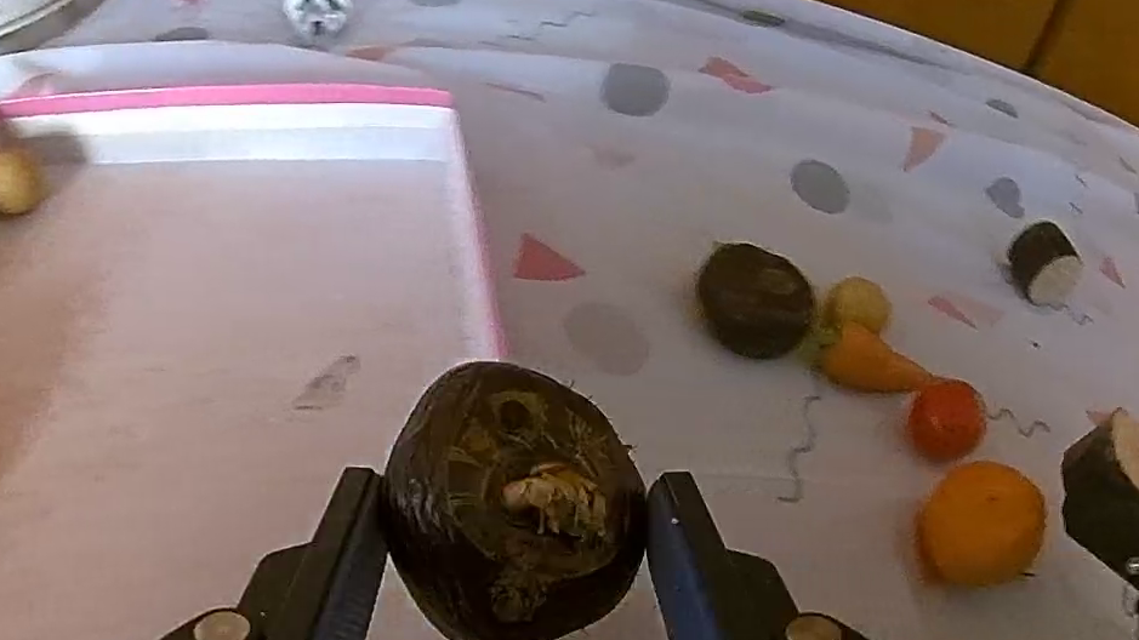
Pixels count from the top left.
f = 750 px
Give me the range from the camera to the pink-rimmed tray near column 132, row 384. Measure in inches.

Looks like 7.4in.

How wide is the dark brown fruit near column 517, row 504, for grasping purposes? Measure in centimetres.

Roughly 4.0cm.

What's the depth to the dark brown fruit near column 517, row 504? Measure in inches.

That's 4.1in.

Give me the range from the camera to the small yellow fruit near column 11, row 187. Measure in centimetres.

Somewhere near 21.5cm.

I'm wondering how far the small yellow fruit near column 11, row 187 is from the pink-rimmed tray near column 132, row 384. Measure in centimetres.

My estimate is 9.6cm.

